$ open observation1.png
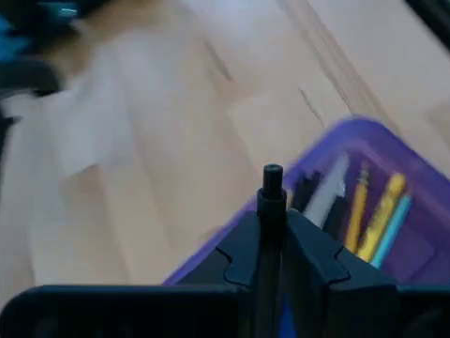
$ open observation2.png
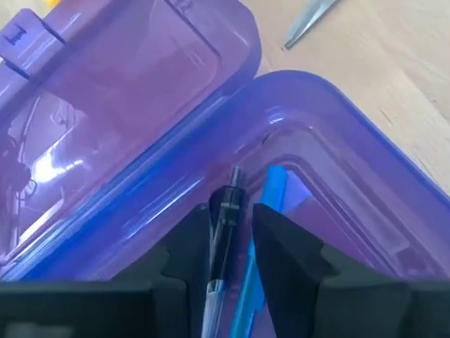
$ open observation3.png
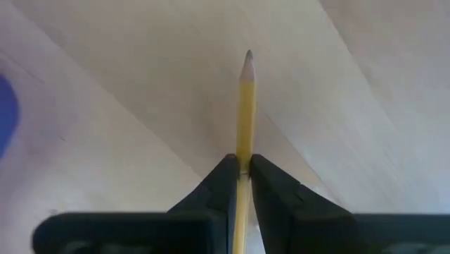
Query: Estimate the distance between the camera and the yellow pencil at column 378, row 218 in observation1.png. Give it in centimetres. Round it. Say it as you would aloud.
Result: Twenty-one centimetres
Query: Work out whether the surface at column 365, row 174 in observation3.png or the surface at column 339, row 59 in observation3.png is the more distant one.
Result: The surface at column 365, row 174 in observation3.png
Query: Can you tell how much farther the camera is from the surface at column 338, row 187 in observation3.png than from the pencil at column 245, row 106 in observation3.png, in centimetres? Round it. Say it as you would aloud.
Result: Two centimetres
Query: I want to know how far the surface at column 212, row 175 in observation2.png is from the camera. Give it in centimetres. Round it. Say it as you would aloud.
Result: Fifteen centimetres
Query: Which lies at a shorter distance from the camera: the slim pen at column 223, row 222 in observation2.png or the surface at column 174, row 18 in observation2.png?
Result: The slim pen at column 223, row 222 in observation2.png
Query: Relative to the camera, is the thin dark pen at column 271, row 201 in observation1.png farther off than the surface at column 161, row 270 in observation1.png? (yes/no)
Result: No
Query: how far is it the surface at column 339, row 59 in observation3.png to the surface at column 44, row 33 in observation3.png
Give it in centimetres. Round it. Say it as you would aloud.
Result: Thirteen centimetres
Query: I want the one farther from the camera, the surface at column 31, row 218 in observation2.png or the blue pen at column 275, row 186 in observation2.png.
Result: The surface at column 31, row 218 in observation2.png
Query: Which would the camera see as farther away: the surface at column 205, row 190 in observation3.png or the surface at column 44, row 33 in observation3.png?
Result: The surface at column 44, row 33 in observation3.png
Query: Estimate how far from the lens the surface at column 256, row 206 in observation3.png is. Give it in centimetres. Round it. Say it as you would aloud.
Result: Ten centimetres
